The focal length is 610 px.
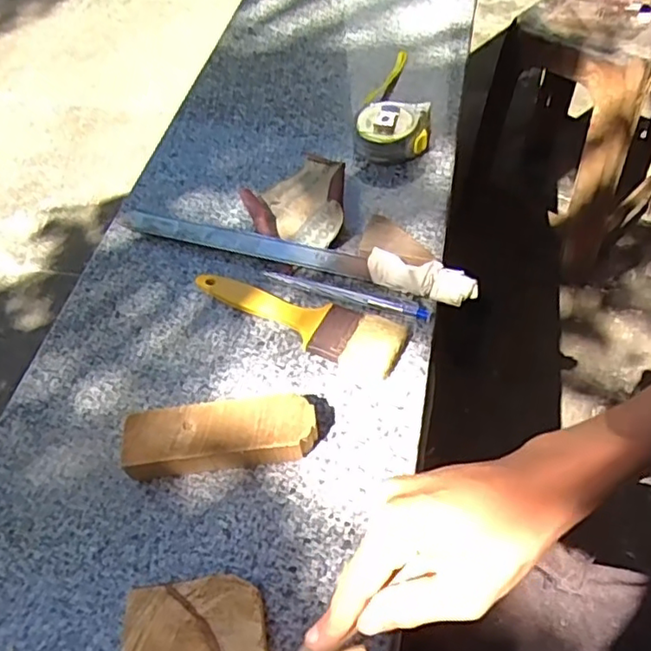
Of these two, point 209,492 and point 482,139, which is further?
point 482,139

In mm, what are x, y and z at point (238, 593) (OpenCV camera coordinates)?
(-50, 153, 351)

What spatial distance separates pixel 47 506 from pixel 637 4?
48.79 inches

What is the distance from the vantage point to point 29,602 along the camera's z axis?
36.8 cm

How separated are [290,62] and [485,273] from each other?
2.273ft

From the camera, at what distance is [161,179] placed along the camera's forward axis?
1.947ft

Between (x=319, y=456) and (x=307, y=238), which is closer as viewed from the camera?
(x=319, y=456)

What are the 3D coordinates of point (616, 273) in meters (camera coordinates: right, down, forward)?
(0.601, -0.106, 1.265)

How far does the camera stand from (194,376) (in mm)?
457

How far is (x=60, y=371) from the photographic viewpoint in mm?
468

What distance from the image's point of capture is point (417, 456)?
0.407m

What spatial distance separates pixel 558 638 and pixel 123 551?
0.289 m

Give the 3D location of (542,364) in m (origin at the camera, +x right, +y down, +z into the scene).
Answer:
(0.406, 0.074, 1.148)

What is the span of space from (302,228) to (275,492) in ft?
0.760

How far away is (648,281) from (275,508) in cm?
112.0

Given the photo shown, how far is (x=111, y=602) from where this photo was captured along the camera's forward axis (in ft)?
1.197

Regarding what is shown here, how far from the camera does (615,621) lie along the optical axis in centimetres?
40.0

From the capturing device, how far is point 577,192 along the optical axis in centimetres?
117.8

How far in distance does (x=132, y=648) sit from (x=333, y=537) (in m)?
0.128

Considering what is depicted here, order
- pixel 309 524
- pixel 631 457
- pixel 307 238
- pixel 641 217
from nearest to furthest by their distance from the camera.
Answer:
pixel 631 457, pixel 309 524, pixel 307 238, pixel 641 217

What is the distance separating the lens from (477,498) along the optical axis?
0.277 m

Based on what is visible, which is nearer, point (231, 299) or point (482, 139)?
point (231, 299)

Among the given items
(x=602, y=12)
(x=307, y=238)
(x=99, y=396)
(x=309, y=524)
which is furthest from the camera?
(x=602, y=12)
